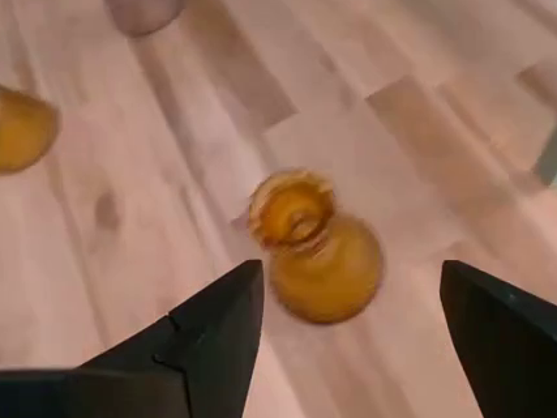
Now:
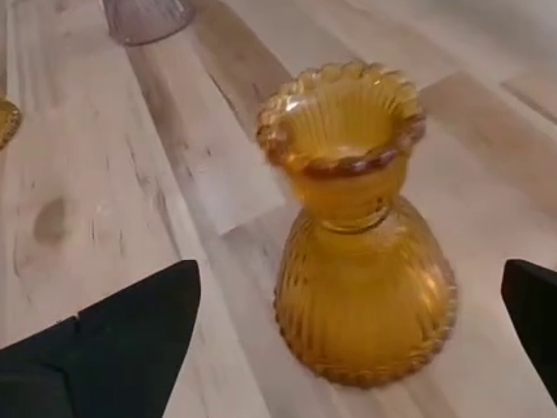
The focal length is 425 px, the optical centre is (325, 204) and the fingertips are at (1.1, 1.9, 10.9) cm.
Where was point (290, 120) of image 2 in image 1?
[264, 213]
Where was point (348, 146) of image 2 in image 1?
[303, 223]
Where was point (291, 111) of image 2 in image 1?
[264, 208]
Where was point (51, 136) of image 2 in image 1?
[88, 132]
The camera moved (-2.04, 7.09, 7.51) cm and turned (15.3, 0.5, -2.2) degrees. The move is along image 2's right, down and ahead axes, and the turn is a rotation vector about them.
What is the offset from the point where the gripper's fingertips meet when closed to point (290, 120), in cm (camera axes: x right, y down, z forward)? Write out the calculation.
In image 1: (264, 213)
Lens distortion: small
Corrected for the turn = (264, 213) rotated by (-15.3, -0.5, 2.2) degrees = (255, 327)
Shift in y = 327 − 120 = 207 px
Pixels from centre = 327 − 204 = 123 px
Depth = (focal length × move down − pixels from centre × move ahead) / shift = (425 × 7.09 − 123 × 7.51) / 207 = (3013.25 − 923.73) / 207 = 2089.52 / 207 = 10.1 cm
Right of the camera = (x − centre x) × depth / focal length = (290 − 325) × 10.1 / 425 = -0.8 cm
Down from the camera = (y − centre y) × depth / focal length = (120 − 204) × 10.1 / 425 = -2.0 cm
Offset = (right, down, depth) − fingertips = (-0.8, -2.0, 10.1) − (1.1, 1.9, 10.9) = (-1.9, -3.9, -0.8) cm
Between the fingers? no
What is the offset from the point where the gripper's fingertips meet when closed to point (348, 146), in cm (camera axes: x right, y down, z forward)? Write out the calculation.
In image 1: (303, 223)
Lens distortion: small
Corrected for the turn = (303, 223) rotated by (-15.3, -0.5, 2.2) degrees = (295, 340)
Shift in y = 340 − 146 = 194 px
Pixels from centre = 340 − 204 = 136 px
Depth = (focal length × move down − pixels from centre × move ahead) / shift = (425 × 7.09 − 136 × 7.51) / 194 = (3013.25 − 1021.36) / 194 = 1991.89 / 194 = 10.3 cm
Right of the camera = (x − centre x) × depth / focal length = (348 − 325) × 10.3 / 425 = 0.6 cm
Down from the camera = (y − centre y) × depth / focal length = (146 − 204) × 10.3 / 425 = -1.4 cm
Offset = (right, down, depth) − fingertips = (0.6, -1.4, 10.3) − (1.1, 1.9, 10.9) = (-0.5, -3.3, -0.6) cm
Between the fingers? no
